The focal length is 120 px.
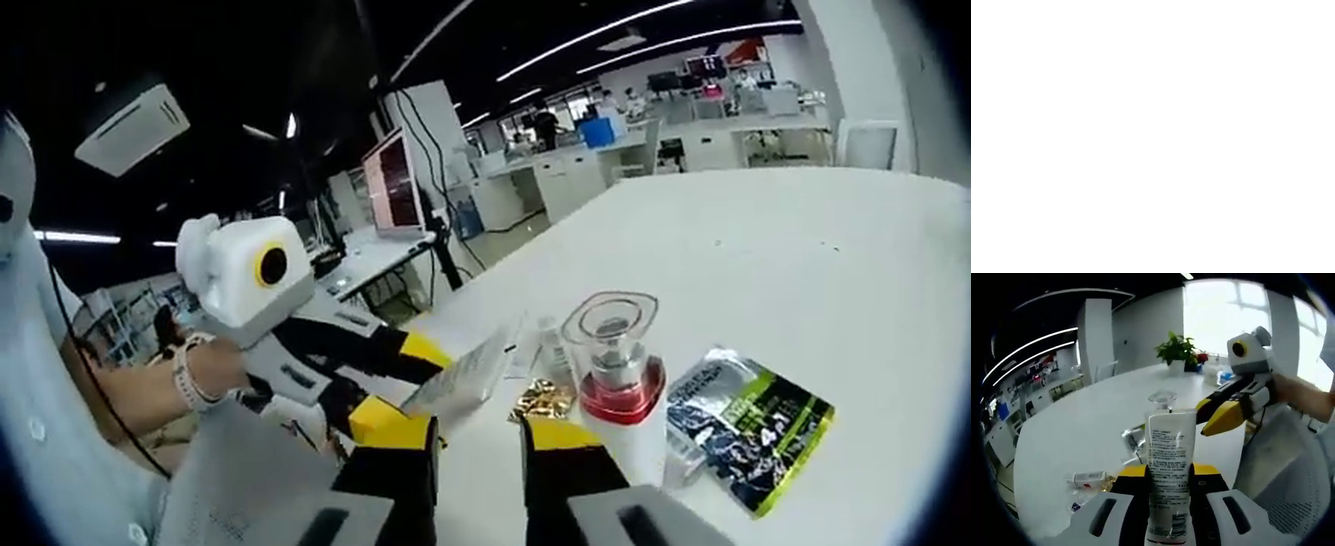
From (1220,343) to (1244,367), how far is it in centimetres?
212.7

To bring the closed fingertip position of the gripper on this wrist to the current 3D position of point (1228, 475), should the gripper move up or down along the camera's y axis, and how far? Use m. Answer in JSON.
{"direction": "down", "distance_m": 0.089}

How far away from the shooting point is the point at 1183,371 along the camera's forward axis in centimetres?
103.7

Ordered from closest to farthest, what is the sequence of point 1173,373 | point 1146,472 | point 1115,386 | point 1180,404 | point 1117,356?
point 1146,472 → point 1180,404 → point 1115,386 → point 1173,373 → point 1117,356

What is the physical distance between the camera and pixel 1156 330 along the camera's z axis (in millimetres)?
2111

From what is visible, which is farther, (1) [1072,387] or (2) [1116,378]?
(1) [1072,387]

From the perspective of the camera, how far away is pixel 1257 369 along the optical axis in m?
0.128

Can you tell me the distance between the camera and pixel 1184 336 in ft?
6.394

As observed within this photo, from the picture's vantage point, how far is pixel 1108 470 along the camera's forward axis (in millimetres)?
243

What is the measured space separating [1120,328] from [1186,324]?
71.38 inches

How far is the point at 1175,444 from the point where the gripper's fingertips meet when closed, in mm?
37

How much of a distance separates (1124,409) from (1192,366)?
0.814 m

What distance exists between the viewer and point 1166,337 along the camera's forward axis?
2.114 m

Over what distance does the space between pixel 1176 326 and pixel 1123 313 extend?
63.61 inches

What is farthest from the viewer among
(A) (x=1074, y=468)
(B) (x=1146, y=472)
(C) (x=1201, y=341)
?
(C) (x=1201, y=341)

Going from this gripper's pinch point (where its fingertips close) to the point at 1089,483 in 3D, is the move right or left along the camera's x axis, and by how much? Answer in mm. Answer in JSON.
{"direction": "left", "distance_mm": 153}

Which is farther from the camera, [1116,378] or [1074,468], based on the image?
[1116,378]

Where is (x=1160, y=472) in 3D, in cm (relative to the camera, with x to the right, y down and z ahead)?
(-0.4, 5.3, 9.8)

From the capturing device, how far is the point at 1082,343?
179.3cm

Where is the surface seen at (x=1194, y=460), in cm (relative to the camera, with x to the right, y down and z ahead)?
(7.1, 11.3, 26.4)

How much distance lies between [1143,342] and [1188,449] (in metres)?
2.849

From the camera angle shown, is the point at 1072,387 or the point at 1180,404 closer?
the point at 1180,404

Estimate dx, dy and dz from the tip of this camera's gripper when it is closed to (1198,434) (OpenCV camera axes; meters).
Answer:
(0.103, 0.014, 0.218)

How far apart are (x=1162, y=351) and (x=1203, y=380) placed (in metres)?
0.428

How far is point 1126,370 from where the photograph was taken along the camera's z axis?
300.3cm

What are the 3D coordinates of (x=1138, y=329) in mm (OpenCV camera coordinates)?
(-615, -1934, 2258)

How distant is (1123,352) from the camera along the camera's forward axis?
2.757 meters
